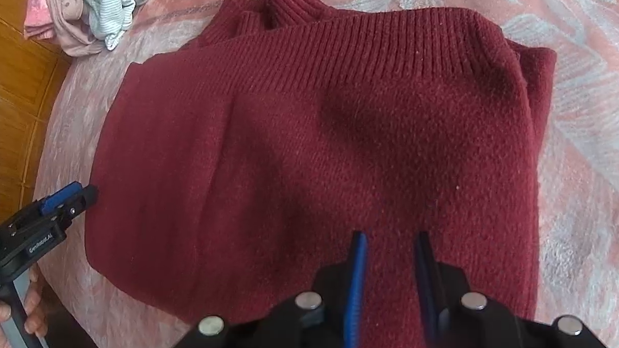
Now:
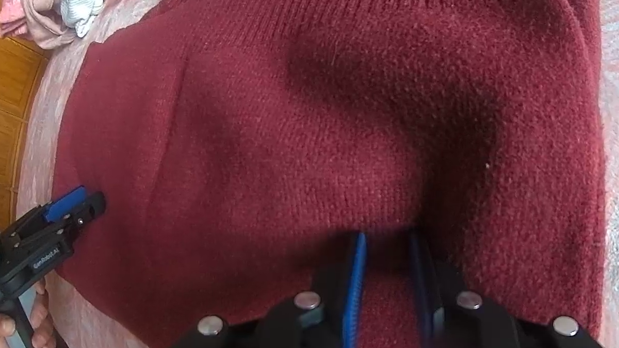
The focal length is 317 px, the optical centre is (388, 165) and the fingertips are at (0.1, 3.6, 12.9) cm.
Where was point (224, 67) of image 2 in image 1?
[269, 110]
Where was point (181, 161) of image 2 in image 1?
[233, 178]
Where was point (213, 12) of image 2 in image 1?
[254, 57]
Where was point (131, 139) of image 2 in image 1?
[182, 156]
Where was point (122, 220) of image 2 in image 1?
[172, 222]
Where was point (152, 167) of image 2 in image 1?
[205, 180]
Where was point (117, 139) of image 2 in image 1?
[166, 155]
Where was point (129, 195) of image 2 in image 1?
[182, 202]
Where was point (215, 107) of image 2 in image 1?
[264, 141]
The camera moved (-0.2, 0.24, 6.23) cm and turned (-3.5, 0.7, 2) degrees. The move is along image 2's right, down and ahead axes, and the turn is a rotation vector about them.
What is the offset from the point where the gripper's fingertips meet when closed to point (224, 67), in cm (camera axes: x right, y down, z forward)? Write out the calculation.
In image 1: (269, 110)
Lens distortion: too large to triangulate
Depth by eye ≈ 15.0 cm
Right of the camera ≈ -9.0 cm
Down from the camera ≈ -5.3 cm
Offset = (right, down, depth) − fingertips = (-9.0, -5.3, 15.0) − (0.1, 3.6, 12.9) = (-9.1, -8.9, 2.1) cm
Would the fingertips close on that exact spot? no
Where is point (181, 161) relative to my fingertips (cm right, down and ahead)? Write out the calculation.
In image 1: (233, 178)
Lens distortion: too large to triangulate
Depth by eye ≈ 14.8 cm
Right of the camera ≈ -11.5 cm
Down from the camera ≈ -0.2 cm
Offset = (right, down, depth) − fingertips = (-11.5, -0.2, 14.8) − (0.1, 3.6, 12.9) = (-11.6, -3.8, 1.9) cm
Would the fingertips close on that exact spot? no
